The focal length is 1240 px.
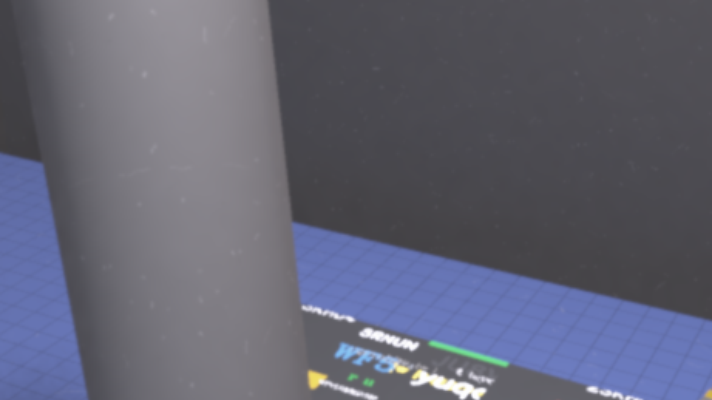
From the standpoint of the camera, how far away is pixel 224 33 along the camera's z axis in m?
0.23

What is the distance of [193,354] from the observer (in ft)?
0.81

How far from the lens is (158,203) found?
0.24 m

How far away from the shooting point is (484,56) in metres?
0.95

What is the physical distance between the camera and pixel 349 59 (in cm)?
100.8

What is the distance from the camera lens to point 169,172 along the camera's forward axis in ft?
0.77

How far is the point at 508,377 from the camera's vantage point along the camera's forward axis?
1.486ft

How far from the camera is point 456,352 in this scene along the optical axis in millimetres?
469
